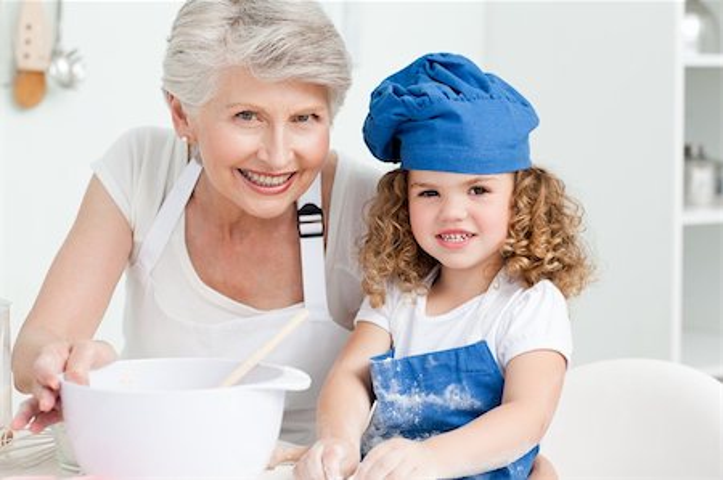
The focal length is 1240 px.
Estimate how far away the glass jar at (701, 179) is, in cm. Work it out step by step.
Opposite edges: (701, 145), (701, 207)
True size ≈ 16.2 cm
Apparent size = 207 - 145 = 62 px
Distance from the camera = focal length · true size / apparent size = 1240 · 16.2 / 62 = 324.0 cm
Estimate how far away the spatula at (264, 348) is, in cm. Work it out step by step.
Opposite edges: (223, 387), (307, 310)
True size ≈ 11.3 cm
Apparent size = √((307 - 223)² + (387 - 310)²) = 114 px
Distance from the camera = focal length · true size / apparent size = 1240 · 11.3 / 114 = 122.9 cm
